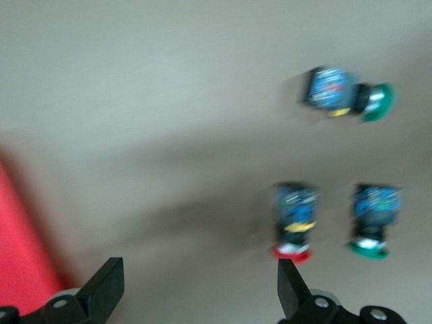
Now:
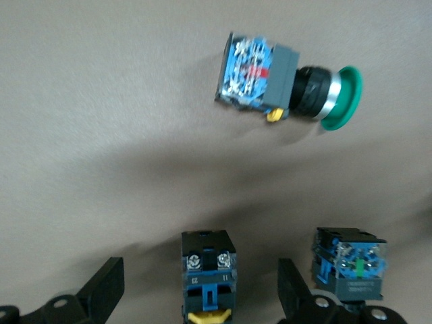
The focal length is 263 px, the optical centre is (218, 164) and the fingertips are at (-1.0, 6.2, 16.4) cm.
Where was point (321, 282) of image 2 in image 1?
[356, 216]
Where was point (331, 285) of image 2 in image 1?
[363, 216]
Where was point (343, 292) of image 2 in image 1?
[371, 219]
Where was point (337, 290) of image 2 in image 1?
[368, 218]
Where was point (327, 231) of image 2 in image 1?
[364, 185]
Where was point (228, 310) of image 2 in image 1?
[312, 223]
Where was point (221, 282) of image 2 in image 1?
[306, 208]
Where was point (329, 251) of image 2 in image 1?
[362, 196]
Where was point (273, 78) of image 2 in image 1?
[342, 91]
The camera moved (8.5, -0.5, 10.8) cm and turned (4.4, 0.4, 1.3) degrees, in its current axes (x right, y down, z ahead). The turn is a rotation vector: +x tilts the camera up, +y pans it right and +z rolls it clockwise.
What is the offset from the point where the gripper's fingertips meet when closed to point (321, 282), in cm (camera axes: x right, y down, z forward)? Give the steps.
In image 1: (356, 216)
Lens distortion: small
Without the rotation = (356, 216) rotated by (-4.4, -0.4, -1.3) degrees = (358, 234)
Parallax in y = 234 - 282 = -48 px
Pixels from centre = 234 - 164 = 70 px
Depth = (focal length × move down - pixels from centre × move ahead) / parallax = (263 × (-0.5) - 70 × 10.8) / (-48) = (-131.5 - 756) / (-48) = -887.5 / (-48) = 18.5 cm
Right of the camera ≈ 7.4 cm
Down from the camera ≈ 8.4 cm
Offset = (right, down, depth) - fingertips = (7.4, 8.4, 18.5) - (-1.0, 6.2, 16.4) = (8.4, 2.2, 2.1) cm
Would the fingertips close on that exact spot? no
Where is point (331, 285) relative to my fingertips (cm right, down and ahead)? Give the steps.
In image 1: (363, 216)
Lens distortion: small
Without the rotation = (363, 216) rotated by (-4.4, -0.4, -1.3) degrees = (365, 234)
Parallax in y = 234 - 285 = -51 px
Pixels from centre = 234 - 164 = 70 px
Depth = (focal length × move down - pixels from centre × move ahead) / parallax = (263 × (-0.5) - 70 × 10.8) / (-51) = (-131.5 - 756) / (-51) = -887.5 / (-51) = 17.4 cm
Right of the camera ≈ 7.6 cm
Down from the camera ≈ 8.1 cm
Offset = (right, down, depth) - fingertips = (7.6, 8.1, 17.4) - (-1.0, 6.2, 16.4) = (8.6, 1.9, 1.0) cm
Would the fingertips close on that exact spot? no
